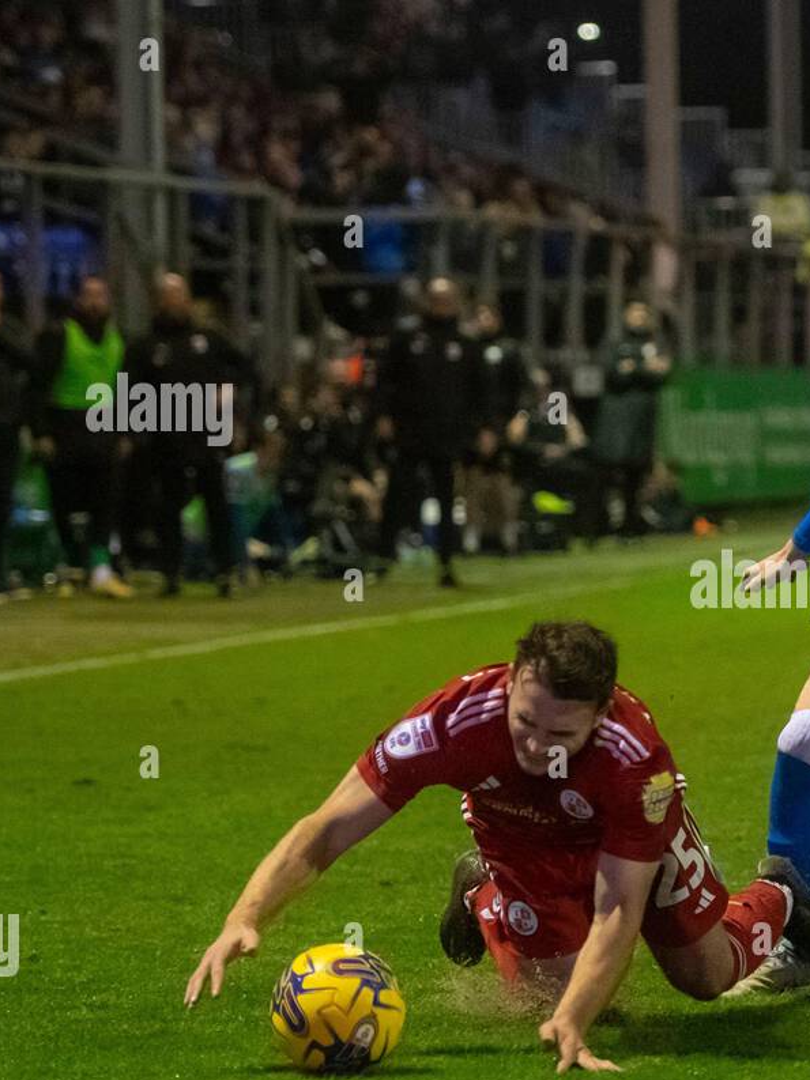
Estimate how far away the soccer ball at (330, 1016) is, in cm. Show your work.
Edges: (271, 1010), (406, 1010)
True size ≈ 30.4 cm
Size in pixels = 406 − 271 = 135 px
Focal length ≈ 2720 px
Distance = focal length × true size ÷ size in pixels = 2720 × 30.4 ÷ 135 = 612.5 cm
